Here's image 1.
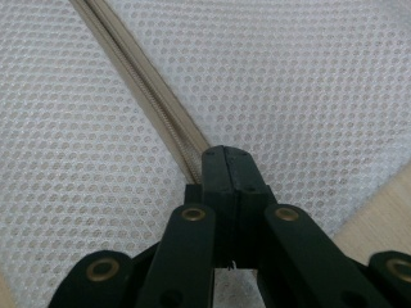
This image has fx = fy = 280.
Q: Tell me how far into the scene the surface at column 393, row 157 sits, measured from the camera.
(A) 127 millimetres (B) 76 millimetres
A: (A)
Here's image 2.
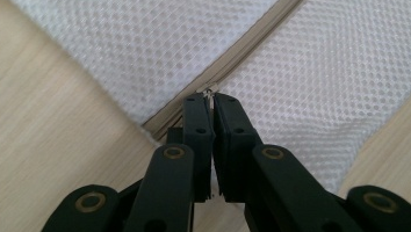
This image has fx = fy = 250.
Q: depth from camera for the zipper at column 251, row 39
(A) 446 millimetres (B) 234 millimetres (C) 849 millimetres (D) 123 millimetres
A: (D)
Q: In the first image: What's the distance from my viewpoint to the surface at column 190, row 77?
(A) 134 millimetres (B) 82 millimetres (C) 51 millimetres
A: (A)
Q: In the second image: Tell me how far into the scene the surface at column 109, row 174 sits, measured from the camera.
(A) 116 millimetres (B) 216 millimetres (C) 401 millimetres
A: (A)
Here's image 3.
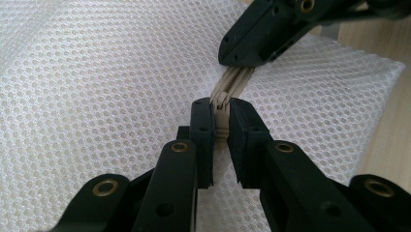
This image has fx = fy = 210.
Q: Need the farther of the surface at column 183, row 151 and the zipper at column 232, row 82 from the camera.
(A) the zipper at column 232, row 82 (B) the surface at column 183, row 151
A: (A)
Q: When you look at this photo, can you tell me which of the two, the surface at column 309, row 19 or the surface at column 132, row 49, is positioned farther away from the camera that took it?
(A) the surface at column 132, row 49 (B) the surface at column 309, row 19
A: (A)
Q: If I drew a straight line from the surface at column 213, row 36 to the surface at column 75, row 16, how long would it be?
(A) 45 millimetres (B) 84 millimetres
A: (B)
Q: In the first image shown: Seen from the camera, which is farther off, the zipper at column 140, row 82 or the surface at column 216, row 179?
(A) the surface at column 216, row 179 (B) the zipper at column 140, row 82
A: (B)
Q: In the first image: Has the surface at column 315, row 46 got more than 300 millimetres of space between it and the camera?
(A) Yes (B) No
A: (B)
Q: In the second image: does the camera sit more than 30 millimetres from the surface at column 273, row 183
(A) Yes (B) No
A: (A)
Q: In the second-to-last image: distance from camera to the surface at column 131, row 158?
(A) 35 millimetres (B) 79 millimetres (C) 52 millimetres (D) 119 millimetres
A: (D)
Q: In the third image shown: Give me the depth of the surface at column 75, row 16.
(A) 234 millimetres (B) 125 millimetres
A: (B)
